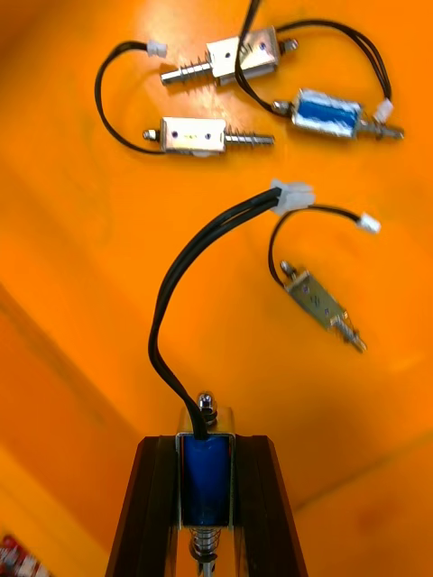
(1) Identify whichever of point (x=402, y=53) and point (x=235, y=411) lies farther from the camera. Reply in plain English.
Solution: Point (x=235, y=411) lies farther out.
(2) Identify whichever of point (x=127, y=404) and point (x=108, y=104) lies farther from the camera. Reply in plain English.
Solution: Point (x=127, y=404) lies farther out.
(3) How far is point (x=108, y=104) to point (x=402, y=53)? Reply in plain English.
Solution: I get 14.0 cm.
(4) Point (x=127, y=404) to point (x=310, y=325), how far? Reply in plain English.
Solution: approx 11.8 cm
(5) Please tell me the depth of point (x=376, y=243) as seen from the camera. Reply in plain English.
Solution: Looks like 17.9 cm.
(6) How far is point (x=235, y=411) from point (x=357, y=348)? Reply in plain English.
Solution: Looks like 7.8 cm.
